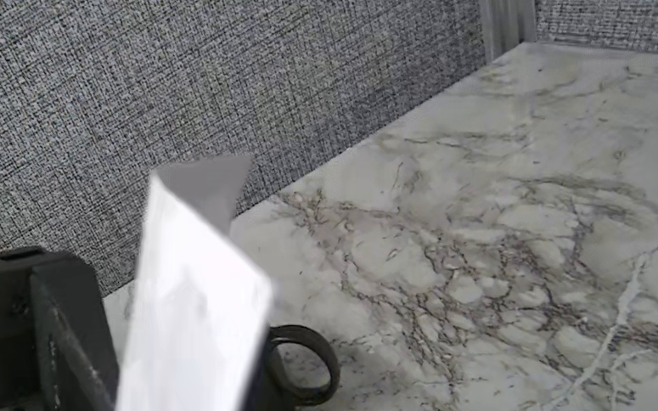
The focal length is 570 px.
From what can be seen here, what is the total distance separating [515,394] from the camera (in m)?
0.440

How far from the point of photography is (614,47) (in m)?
0.856

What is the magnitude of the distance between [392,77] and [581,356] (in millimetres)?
525

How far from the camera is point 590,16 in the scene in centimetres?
86.4

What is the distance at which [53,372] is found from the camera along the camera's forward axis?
0.149 metres

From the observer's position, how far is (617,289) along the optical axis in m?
0.503

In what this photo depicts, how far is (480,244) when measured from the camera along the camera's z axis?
58.8 centimetres

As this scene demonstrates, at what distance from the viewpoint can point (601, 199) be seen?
1.948 feet

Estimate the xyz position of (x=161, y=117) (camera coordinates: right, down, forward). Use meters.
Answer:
(-0.216, -0.109, 0.740)

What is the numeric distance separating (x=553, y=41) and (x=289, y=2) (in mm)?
349

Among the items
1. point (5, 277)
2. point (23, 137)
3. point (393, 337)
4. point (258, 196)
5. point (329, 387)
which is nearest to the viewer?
point (5, 277)

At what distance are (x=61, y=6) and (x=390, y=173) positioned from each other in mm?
423

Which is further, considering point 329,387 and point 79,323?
point 329,387

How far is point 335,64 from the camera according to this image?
853 mm

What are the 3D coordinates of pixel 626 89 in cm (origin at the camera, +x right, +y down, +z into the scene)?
(27.2, -9.7, 73.2)

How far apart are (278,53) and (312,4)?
0.218ft

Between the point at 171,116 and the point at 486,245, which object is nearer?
the point at 486,245

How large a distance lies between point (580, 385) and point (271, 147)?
0.505 meters

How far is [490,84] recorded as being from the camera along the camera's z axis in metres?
0.839

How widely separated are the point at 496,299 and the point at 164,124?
44.0 cm

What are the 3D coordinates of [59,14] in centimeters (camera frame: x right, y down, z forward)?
(-30.7, -21.1, 64.0)

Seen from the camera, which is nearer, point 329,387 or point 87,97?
point 329,387

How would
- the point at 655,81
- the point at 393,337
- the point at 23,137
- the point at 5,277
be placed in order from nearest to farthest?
the point at 5,277
the point at 393,337
the point at 23,137
the point at 655,81
